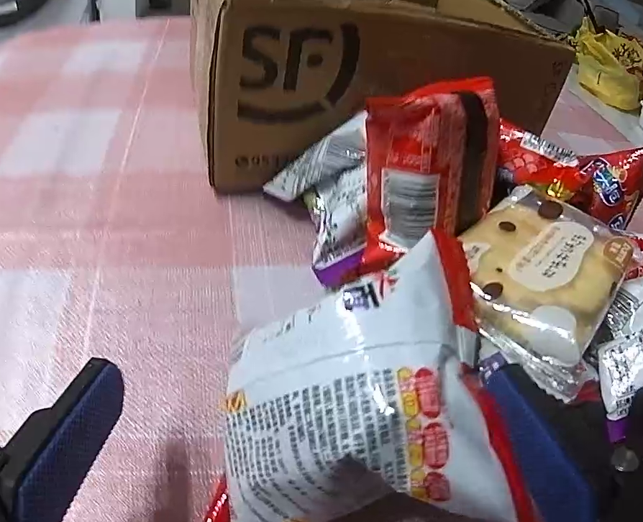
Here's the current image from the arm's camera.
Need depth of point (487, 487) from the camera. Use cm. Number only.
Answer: 9.0
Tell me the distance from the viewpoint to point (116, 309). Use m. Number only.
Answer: 0.167
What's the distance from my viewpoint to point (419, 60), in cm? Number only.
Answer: 20.2
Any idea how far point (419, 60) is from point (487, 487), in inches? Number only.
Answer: 7.5
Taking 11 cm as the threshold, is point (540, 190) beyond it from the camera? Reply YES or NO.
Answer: YES
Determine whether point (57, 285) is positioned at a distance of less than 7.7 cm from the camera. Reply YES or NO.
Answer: NO
